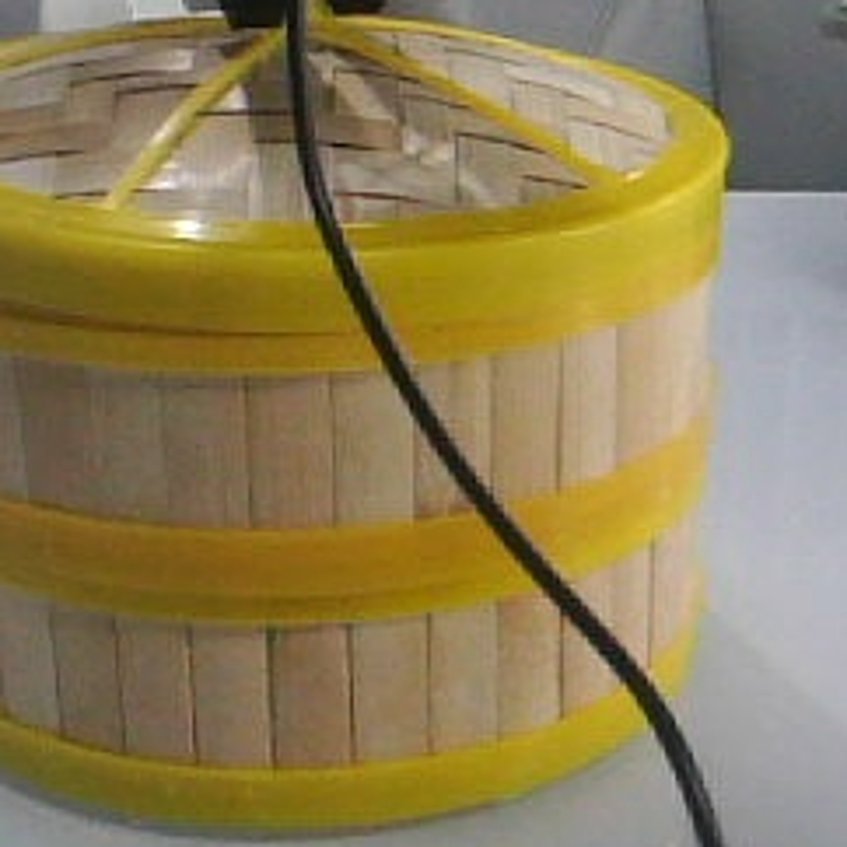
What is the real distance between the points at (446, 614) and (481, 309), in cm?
7.0
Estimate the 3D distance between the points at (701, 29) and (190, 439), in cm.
80.6
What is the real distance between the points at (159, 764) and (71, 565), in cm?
5.1
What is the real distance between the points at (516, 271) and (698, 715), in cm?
14.9
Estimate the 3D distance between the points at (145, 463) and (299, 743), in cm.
7.4
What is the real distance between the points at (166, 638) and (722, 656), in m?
0.173
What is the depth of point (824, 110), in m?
1.083
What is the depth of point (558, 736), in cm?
41.3
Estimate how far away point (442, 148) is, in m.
0.389
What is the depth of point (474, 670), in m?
0.395
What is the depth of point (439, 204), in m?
0.371
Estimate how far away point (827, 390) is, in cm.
67.6
